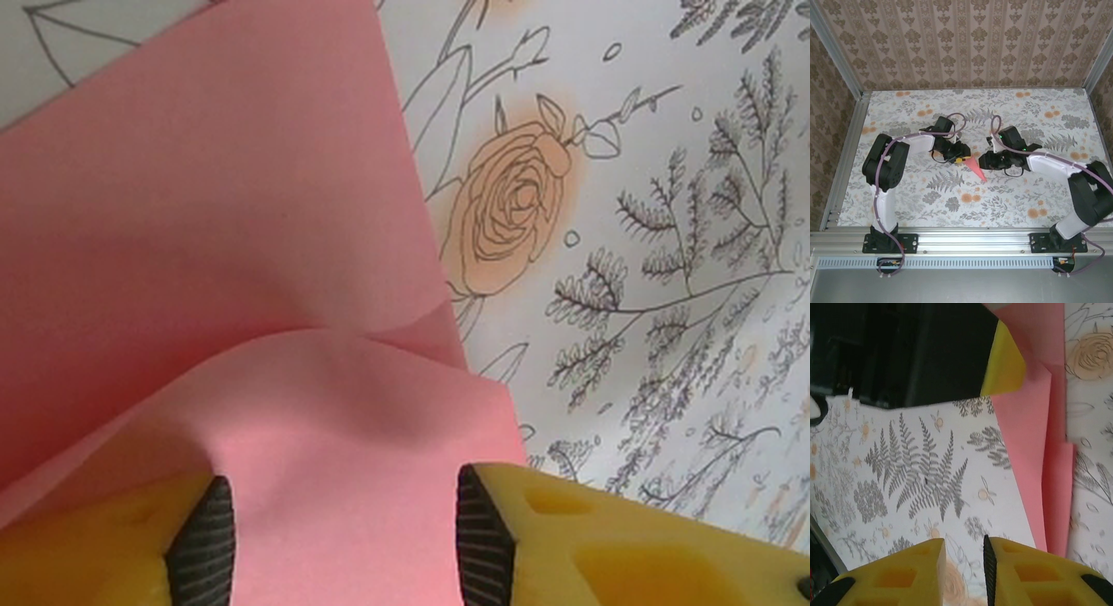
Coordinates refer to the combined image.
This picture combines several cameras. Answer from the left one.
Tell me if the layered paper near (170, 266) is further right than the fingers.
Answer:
No
